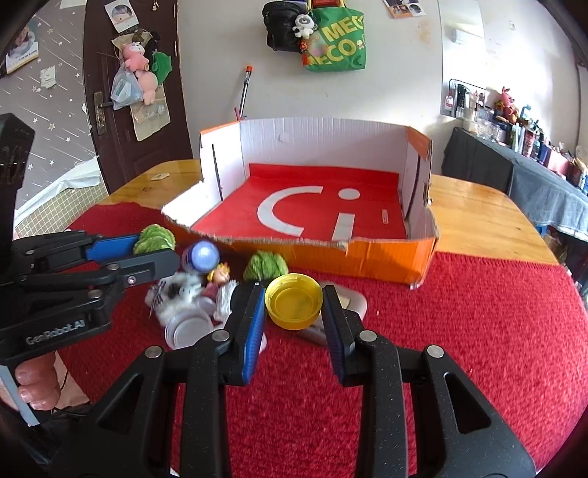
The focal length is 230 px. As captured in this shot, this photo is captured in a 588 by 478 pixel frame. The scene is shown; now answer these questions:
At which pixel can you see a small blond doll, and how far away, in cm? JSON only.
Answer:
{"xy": [219, 274], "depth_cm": 18.9}

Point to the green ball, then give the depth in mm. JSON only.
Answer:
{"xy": [154, 232], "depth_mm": 128}

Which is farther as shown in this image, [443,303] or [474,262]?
[474,262]

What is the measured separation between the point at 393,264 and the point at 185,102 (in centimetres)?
182.0

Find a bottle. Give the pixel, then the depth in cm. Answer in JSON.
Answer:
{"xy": [201, 256], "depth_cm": 17.2}

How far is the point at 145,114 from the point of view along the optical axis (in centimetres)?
107.3

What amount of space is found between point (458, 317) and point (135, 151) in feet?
5.28

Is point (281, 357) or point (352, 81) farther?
point (352, 81)

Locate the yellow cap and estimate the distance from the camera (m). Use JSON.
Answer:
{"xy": [294, 303], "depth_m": 0.115}

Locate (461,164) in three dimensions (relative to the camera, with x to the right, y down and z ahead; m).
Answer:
(0.857, -0.355, 0.872)

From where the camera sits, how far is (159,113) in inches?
46.81

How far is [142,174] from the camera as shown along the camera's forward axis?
1.777ft

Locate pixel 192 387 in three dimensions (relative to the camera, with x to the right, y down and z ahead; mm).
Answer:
(-28, 42, 47)

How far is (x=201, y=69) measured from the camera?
118.5cm

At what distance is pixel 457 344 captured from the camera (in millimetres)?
126

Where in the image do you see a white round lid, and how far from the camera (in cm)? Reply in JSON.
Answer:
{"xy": [187, 329], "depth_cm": 15.6}

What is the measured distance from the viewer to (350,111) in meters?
1.14

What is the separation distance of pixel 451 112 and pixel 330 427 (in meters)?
1.45

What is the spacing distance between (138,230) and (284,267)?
25.0cm

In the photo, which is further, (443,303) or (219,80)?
(219,80)

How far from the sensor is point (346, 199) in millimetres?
315

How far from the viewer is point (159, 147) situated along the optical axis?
1.30 metres
